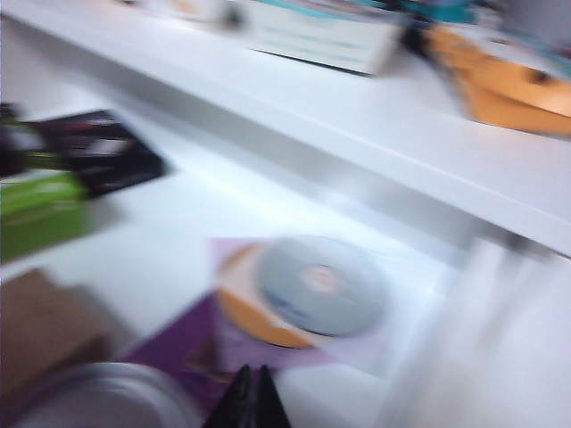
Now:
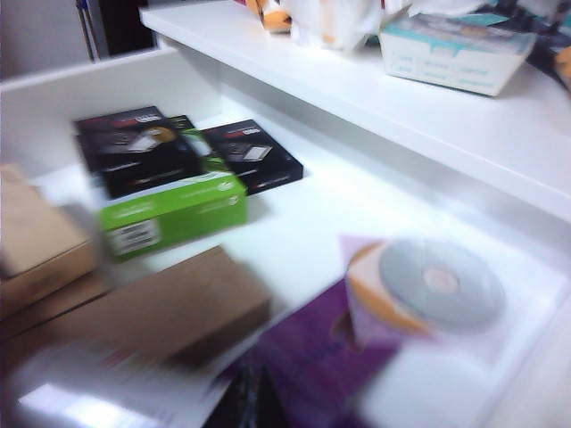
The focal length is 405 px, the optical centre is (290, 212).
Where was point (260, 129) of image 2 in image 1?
[113, 120]
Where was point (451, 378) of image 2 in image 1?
[338, 395]
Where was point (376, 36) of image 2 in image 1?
[240, 5]
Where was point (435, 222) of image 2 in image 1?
[317, 217]
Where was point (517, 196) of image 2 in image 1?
[393, 176]
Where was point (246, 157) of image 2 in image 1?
[93, 152]
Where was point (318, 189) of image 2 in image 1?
[187, 187]
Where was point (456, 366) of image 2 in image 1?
[343, 379]
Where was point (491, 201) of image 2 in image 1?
[370, 190]
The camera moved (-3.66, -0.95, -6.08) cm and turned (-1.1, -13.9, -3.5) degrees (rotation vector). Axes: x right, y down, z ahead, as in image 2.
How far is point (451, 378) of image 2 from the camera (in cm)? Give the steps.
In image 1: (338, 395)
Lens distortion: small
Corrected for the turn = (338, 395) rotated by (1.1, 13.9, 3.5) degrees = (430, 402)
Parallax in y = 402 − 378 = 24 px
Pixels from centre = 402 − 212 = 190 px
Depth = (focal length × move down − pixels from centre × move ahead) / parallax = (405 × (-0.95) − 190 × (-6.08)) / 24 = (-384.75 − (-1155.2)) / 24 = 770.45 / 24 = 32.1 cm
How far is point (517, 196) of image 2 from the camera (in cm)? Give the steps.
In image 1: (393, 176)
Lens distortion: small
Corrected for the turn = (393, 176) rotated by (1.1, 13.9, 3.5) degrees = (510, 174)
Parallax in y = 174 − 196 = -22 px
Pixels from centre = 174 − 212 = -38 px
Depth = (focal length × move down − pixels from centre × move ahead) / parallax = (405 × (-0.95) − (-38) × (-6.08)) / (-22) = (-384.75 − 231.04) / (-22) = -615.79 / (-22) = 28.0 cm
